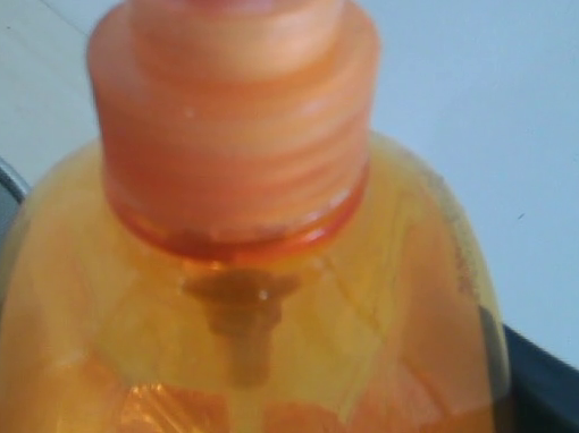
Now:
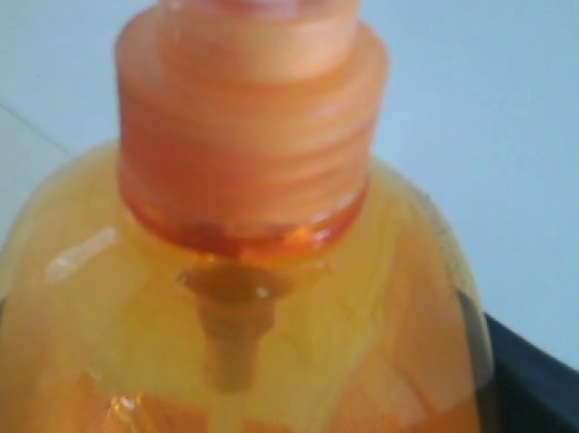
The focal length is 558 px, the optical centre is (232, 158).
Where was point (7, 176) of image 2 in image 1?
[69, 75]
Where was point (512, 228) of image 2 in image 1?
out of view
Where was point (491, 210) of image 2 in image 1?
out of view
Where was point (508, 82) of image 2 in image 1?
out of view
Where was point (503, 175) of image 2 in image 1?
out of view
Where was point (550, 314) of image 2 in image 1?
out of view
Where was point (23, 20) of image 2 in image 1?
out of view
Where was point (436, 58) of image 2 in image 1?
out of view
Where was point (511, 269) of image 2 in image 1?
out of view
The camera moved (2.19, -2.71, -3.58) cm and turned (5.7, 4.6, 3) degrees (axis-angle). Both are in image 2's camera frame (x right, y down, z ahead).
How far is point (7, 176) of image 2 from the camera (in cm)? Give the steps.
In image 1: (69, 75)
Lens distortion: small
Corrected for the turn = (69, 75) rotated by (-5.7, -4.6, -3) degrees = (18, 140)
Parallax in y = 140 - 176 = -36 px
Pixels from centre = 140 - 158 = -18 px
Depth = (focal length * move down - pixels from centre * move ahead) / parallax = (558 * (-2.71) - (-18) * (-3.58)) / (-36) = (-1512.18 - 64.44) / (-36) = -1576.62 / (-36) = 43.8 cm
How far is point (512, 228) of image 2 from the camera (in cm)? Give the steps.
In image 1: out of view, so can't triangulate
Depth: about 37.2 cm
